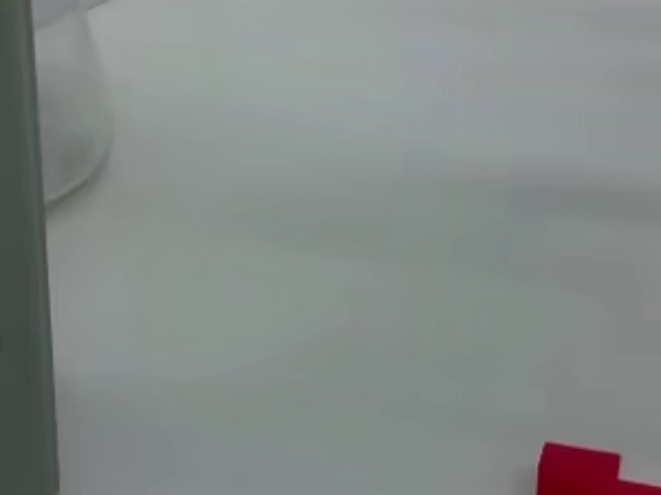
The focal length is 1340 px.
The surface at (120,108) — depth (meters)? The surface at (120,108) sits about 0.56 m away.
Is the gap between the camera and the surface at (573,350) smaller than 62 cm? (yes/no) Yes
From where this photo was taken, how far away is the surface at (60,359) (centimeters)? Maybe 36 cm.
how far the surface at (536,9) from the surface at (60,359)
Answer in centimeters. It comes to 41 cm.
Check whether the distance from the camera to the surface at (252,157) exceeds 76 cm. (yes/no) No
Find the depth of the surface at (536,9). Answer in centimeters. 70 cm from the camera.
